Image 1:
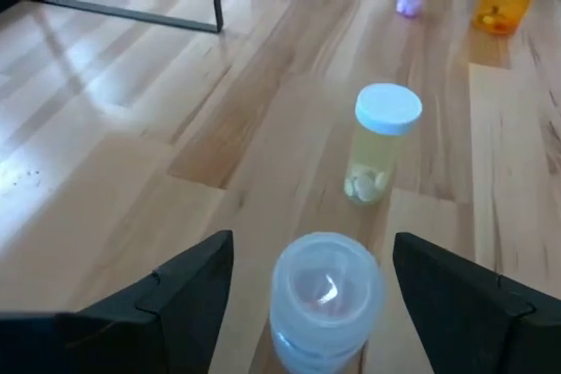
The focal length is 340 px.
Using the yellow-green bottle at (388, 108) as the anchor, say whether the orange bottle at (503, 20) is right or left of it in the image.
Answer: Right.
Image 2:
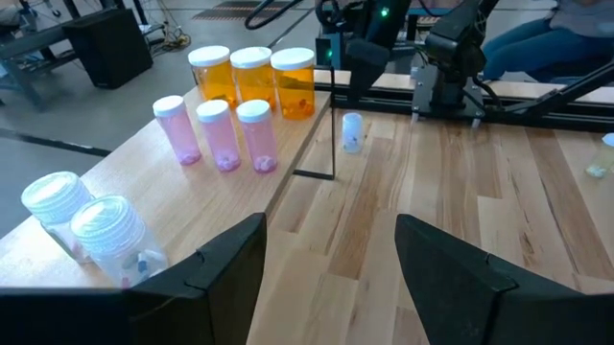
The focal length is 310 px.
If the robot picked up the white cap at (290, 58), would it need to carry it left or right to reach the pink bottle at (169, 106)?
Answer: Left.
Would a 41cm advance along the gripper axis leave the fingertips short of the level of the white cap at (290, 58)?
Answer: No.
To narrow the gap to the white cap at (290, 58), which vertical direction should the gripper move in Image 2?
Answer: Up.
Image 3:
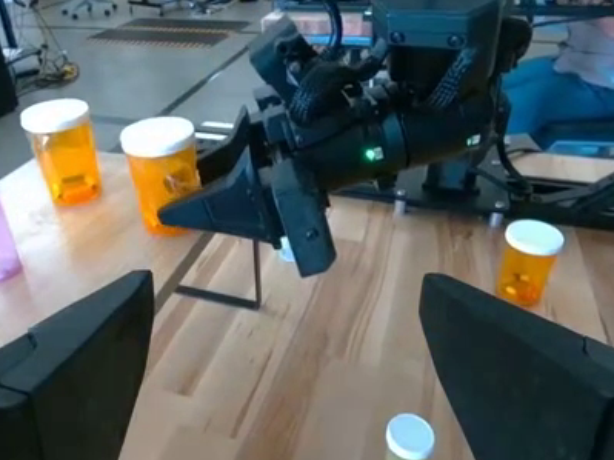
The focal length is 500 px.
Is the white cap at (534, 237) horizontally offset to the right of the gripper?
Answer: Yes.
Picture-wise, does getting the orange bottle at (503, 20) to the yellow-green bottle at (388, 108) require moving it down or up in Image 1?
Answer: Down.
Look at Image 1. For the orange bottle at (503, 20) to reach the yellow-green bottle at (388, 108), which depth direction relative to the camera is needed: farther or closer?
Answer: Closer.
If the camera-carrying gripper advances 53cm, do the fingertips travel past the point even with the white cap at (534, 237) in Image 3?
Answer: Yes.
